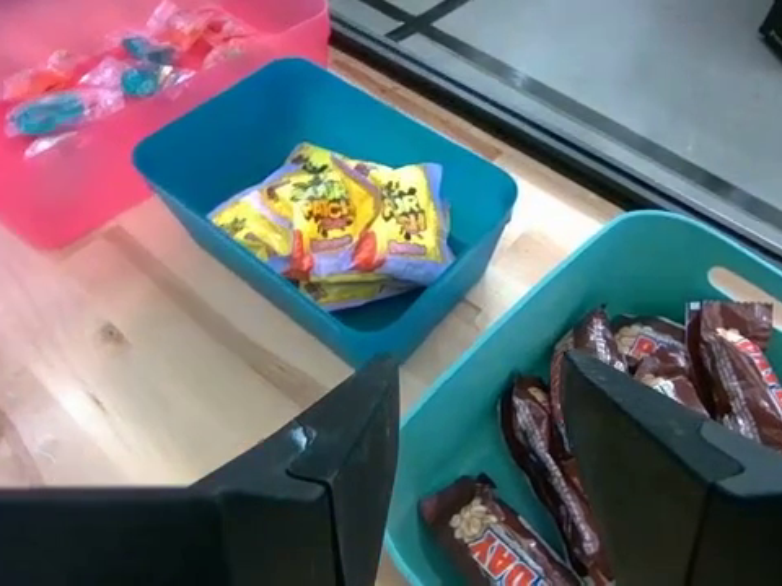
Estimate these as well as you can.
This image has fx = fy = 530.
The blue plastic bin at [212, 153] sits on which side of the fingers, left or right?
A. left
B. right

A

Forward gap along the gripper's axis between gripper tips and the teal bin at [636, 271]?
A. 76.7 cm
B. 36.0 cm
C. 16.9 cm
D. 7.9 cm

C

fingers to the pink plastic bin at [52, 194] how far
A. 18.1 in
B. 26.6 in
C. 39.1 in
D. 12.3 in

D

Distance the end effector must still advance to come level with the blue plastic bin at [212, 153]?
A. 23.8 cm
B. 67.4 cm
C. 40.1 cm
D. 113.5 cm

A

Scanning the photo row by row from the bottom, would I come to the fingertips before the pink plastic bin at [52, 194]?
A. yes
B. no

A

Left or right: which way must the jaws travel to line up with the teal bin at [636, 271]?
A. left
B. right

B

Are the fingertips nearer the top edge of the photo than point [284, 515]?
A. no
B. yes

B

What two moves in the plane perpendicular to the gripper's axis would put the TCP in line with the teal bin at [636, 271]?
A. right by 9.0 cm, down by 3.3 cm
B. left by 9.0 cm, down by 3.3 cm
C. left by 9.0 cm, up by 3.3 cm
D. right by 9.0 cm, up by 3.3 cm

A

